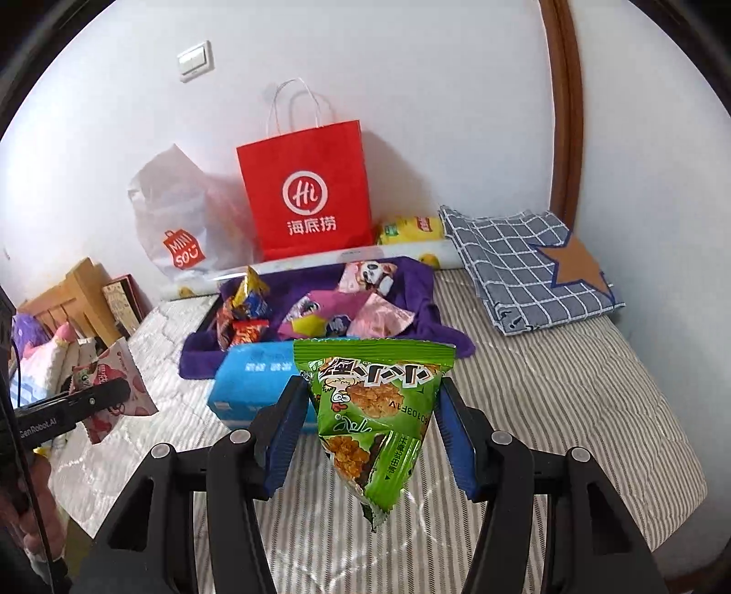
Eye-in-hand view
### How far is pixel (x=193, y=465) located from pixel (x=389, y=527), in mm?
They're about 186 mm apart.

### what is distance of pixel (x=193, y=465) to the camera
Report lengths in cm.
6.2 cm or so.

